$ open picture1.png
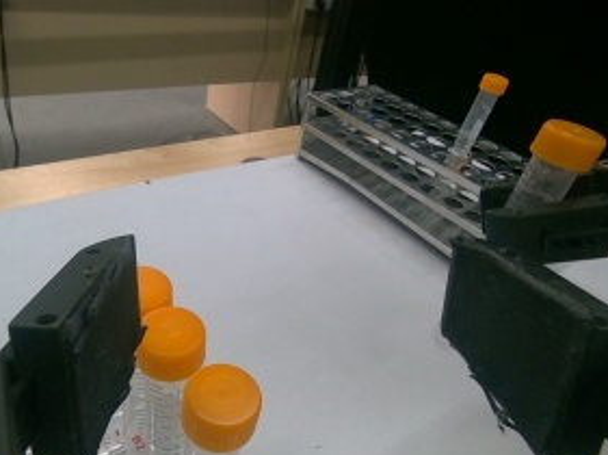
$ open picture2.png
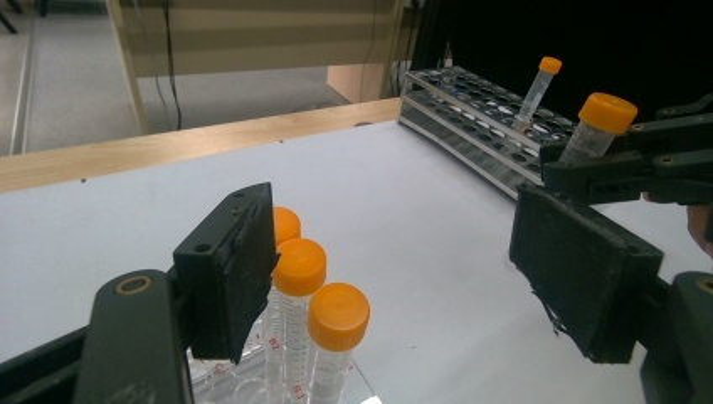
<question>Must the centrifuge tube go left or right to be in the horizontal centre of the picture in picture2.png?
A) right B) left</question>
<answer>B)</answer>
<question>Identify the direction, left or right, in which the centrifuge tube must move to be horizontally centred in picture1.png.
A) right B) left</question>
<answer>B)</answer>
